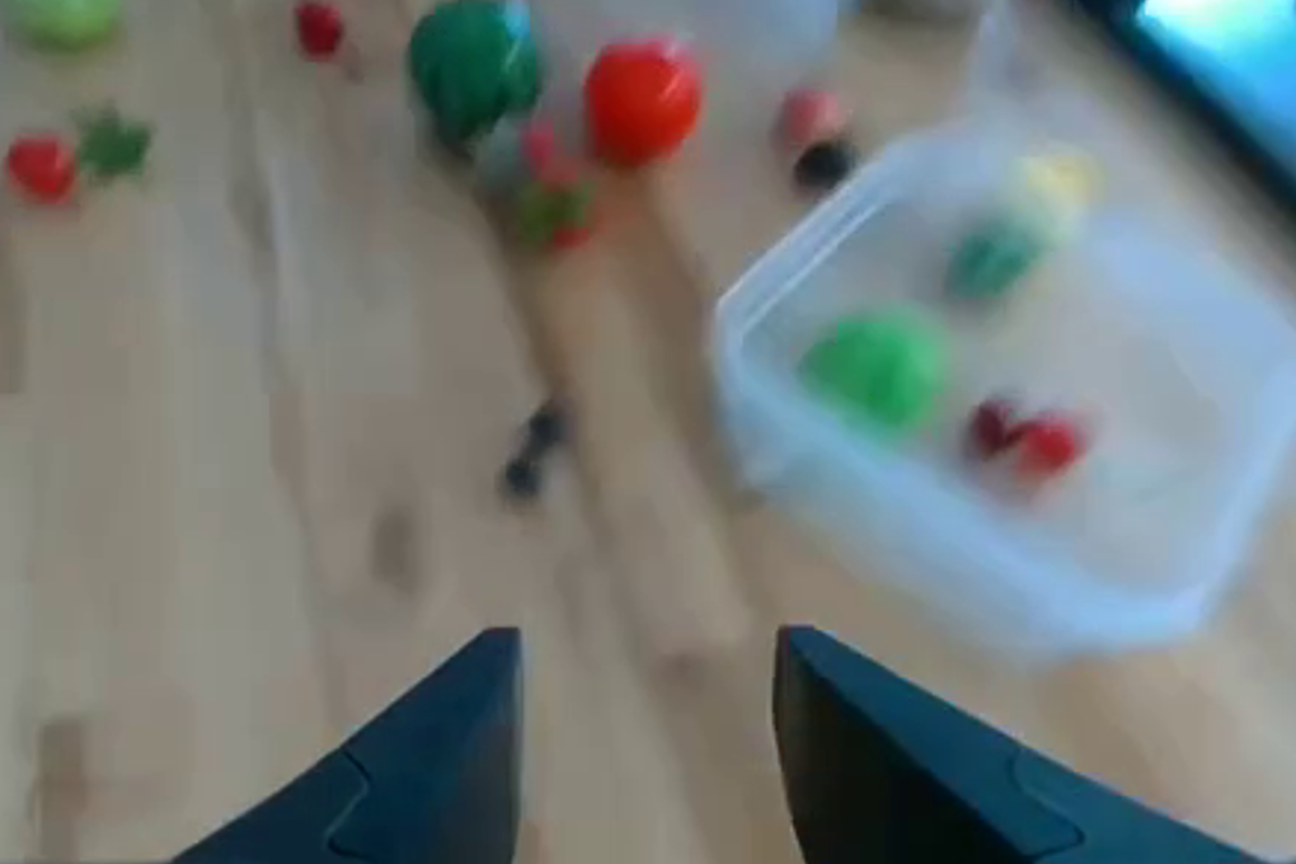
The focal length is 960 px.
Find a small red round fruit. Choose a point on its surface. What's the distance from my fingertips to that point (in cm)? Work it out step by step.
Where the fingertips would meet: at (655, 668), depth ≈ 10.9 cm
Small red round fruit: at (643, 81), depth ≈ 42.4 cm
Forward = object depth − fingertip depth = 42.4 − 10.9 = 31.5 cm
Right of the fingertips ≈ 2.5 cm
Down from the fingertips ≈ -20.6 cm
Distance = √(forward² + right² + down²) = √(31.5² + 2.5² + (-20.6)²) = 37.7 cm
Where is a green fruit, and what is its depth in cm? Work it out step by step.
Location: (871, 368)
Edges: (829, 334), (940, 389)
Size in the image = √((940 − 829)² + (389 − 334)²) = 124 px
Physical size ≈ 4.3 cm
Distance from the camera = focal length × physical size ÷ size in the image = 960 × 4.3 ÷ 124 = 33.3 cm
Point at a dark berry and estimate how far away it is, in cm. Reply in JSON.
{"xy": [827, 161], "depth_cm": 45.4}
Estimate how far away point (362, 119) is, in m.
0.447
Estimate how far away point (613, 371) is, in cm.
37.5
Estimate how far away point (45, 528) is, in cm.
31.1
